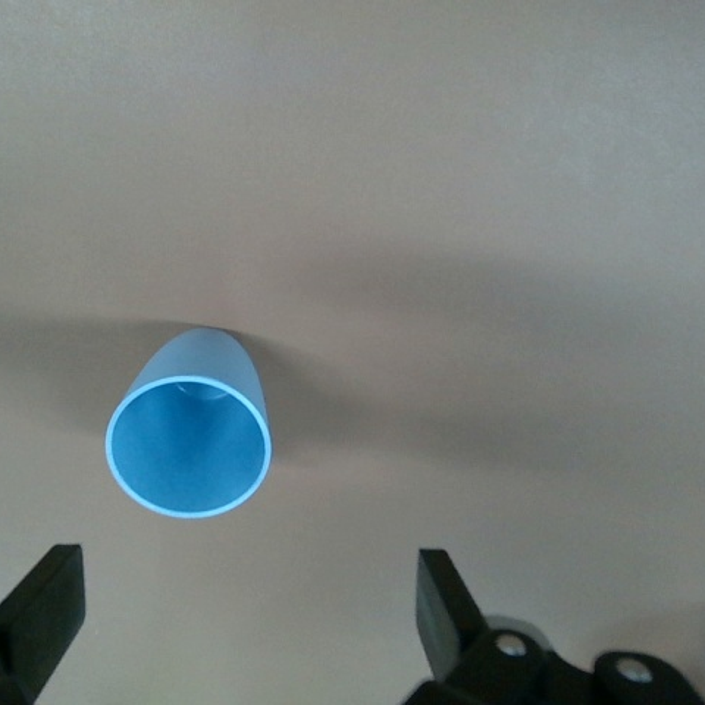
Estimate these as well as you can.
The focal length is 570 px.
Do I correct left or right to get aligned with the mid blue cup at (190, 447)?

Left

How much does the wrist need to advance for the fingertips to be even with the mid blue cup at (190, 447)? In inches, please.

6.4in

